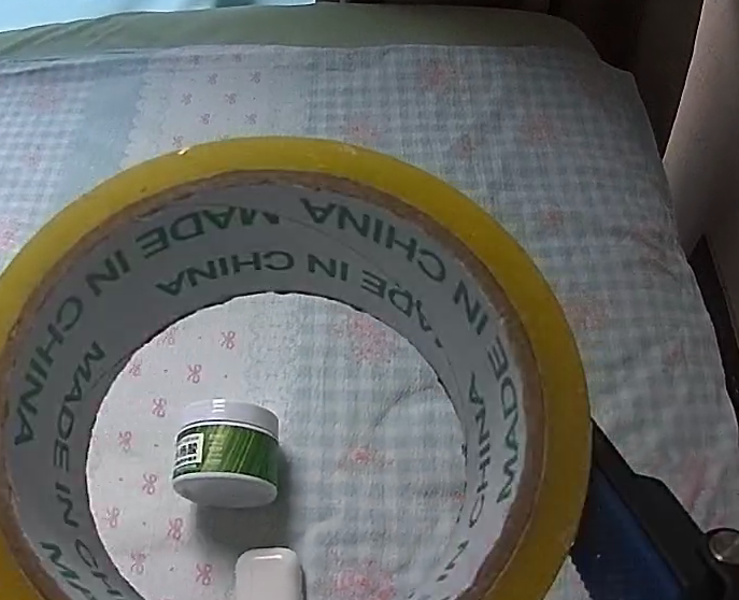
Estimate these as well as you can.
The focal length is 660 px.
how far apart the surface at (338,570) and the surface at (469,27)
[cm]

58 cm

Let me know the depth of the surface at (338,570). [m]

0.42 m

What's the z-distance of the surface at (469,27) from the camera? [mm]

702 mm

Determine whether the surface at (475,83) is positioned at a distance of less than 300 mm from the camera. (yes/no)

no

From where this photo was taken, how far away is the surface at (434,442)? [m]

0.46 m

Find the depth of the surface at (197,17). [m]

0.72 m

